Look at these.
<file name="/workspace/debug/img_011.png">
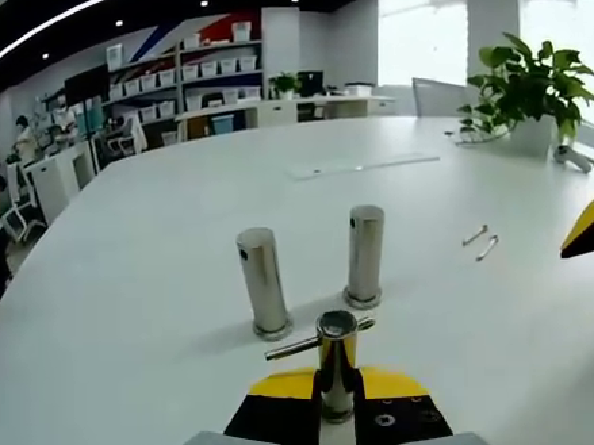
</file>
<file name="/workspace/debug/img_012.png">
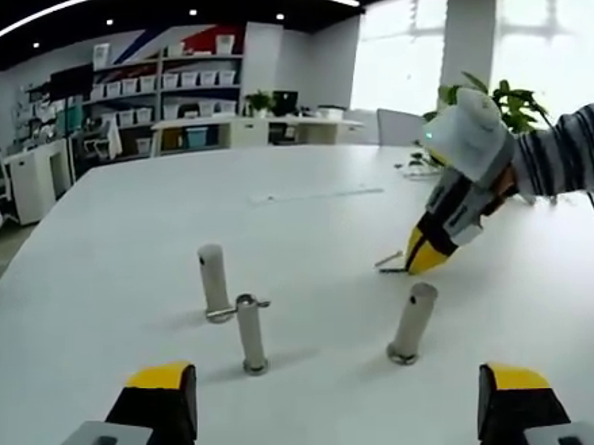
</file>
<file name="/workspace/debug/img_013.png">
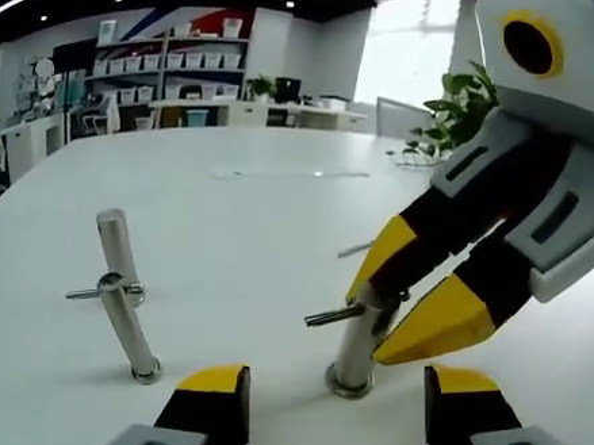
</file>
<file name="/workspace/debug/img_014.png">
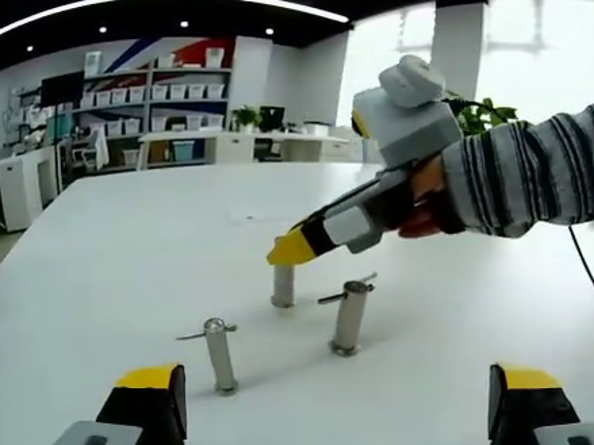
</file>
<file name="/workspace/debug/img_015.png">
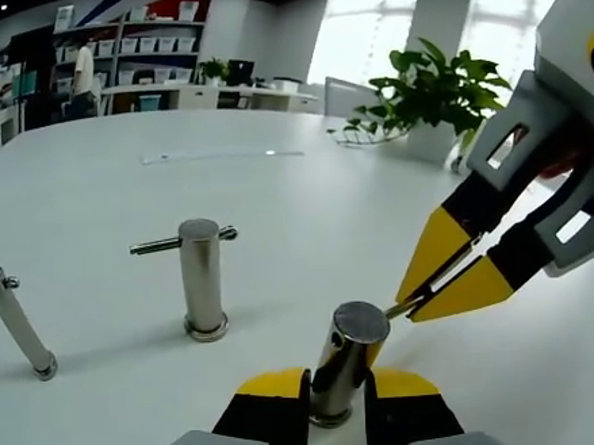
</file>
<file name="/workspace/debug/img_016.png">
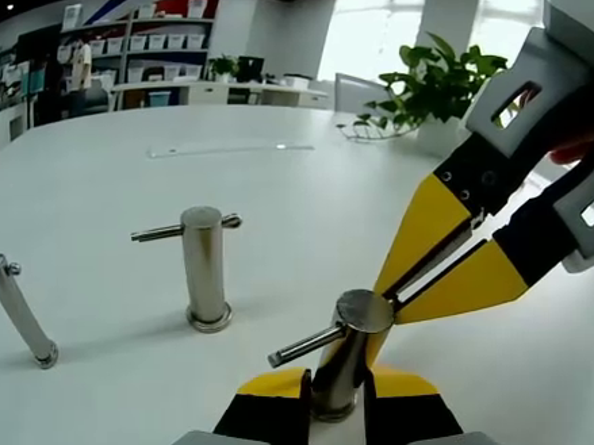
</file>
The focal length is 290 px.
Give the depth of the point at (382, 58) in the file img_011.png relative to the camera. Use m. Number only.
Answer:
3.72
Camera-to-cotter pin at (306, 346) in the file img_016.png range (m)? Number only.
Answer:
0.08
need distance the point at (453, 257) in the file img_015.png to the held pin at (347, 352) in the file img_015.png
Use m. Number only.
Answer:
0.06
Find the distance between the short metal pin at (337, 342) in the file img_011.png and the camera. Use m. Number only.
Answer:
0.09
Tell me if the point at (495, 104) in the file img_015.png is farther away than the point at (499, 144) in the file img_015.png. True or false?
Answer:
true
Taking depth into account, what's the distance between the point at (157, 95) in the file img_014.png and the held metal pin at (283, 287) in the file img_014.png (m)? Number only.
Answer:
5.15
